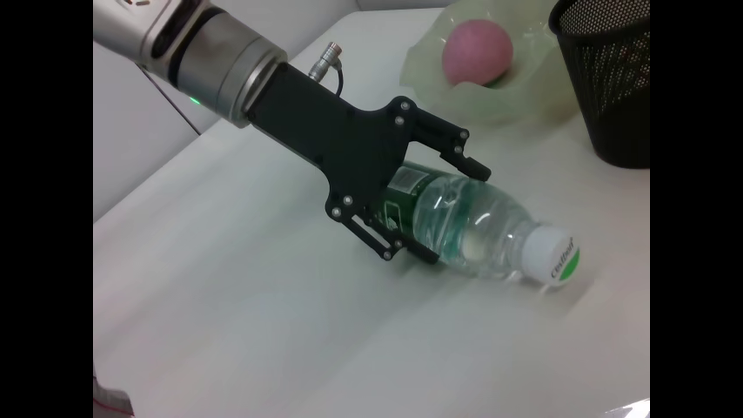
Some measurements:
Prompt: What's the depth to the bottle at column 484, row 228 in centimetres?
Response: About 30.2 cm.

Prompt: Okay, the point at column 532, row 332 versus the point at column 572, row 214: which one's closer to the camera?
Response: The point at column 532, row 332.

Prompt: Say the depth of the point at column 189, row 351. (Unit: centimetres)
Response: About 45.1 cm.

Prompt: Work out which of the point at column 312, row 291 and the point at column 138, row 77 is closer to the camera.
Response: The point at column 312, row 291.

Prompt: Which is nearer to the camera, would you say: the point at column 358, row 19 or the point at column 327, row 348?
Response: The point at column 327, row 348.

